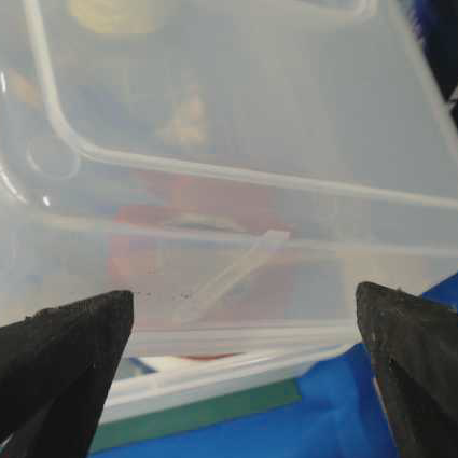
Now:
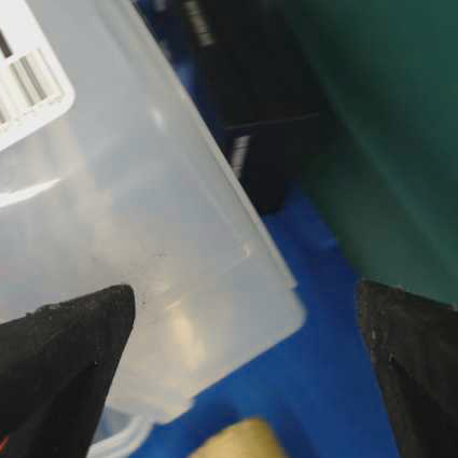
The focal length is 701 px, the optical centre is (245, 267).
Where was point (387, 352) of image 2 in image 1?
on the gripper
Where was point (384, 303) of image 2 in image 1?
on the gripper
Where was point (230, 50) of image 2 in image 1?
out of view
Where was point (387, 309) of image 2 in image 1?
on the gripper
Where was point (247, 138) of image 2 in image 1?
out of view
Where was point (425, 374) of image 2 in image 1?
on the gripper
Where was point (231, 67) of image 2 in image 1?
out of view
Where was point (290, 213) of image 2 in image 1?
out of view
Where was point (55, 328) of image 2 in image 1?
on the gripper
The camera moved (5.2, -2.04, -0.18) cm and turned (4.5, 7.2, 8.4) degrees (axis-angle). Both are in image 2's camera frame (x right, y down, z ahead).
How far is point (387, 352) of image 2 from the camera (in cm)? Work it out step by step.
Match in image 1: it moves with the camera, so can't triangulate
Depth ≈ 13.3 cm
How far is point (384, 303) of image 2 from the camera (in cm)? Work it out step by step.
Match in image 1: it moves with the camera, so can't triangulate
Depth ≈ 13.1 cm
